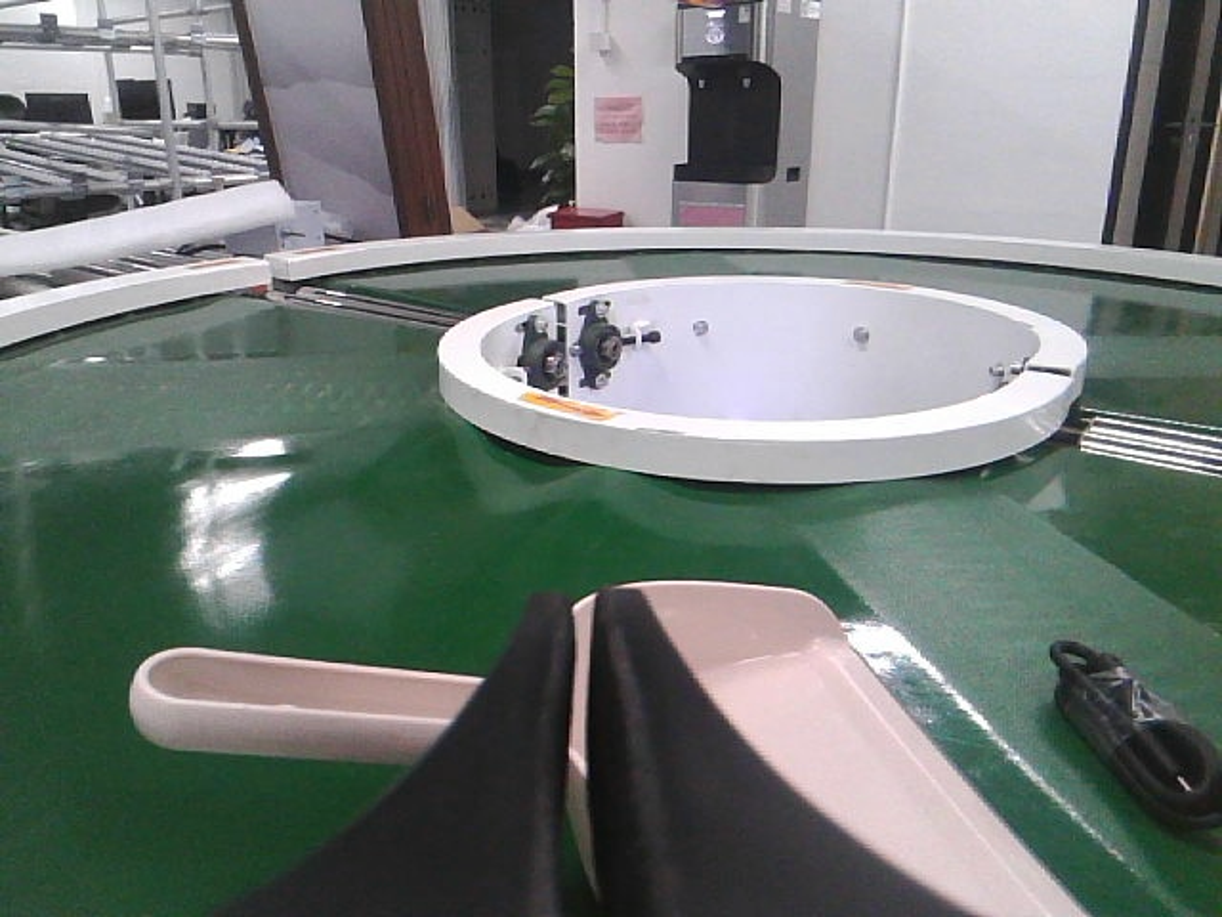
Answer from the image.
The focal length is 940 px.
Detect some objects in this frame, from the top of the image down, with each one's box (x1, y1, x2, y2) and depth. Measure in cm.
- white roll: [0, 181, 294, 275], 169.3 cm
- black metal fitting: [517, 317, 567, 390], 100.7 cm
- black cable bundle: [1050, 640, 1222, 829], 35.2 cm

